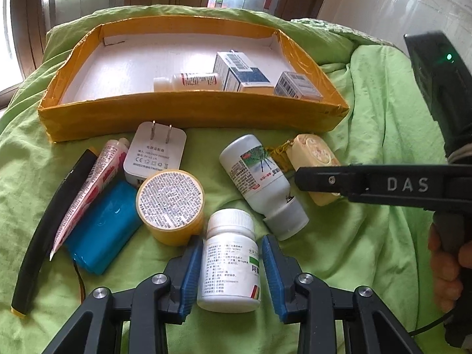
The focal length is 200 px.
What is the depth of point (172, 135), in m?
0.147
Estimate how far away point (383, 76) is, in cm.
25.8
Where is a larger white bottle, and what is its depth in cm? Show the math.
Pixel: (255, 176)
Edge pixels: (232, 141), (297, 232)
Size in pixels = sqrt((297 - 232)**2 + (232 - 141)**2) = 112 px
Physical size ~ 7.9 cm
Depth = focal length * physical size / size in pixels = 200 * 7.9 / 112 = 14.1 cm
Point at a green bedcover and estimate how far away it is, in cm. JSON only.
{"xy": [368, 255], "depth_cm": 13.9}
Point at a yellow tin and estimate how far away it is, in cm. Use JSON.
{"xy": [170, 205], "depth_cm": 10.9}
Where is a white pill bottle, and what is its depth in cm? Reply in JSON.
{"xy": [230, 262], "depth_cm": 9.2}
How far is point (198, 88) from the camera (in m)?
0.155
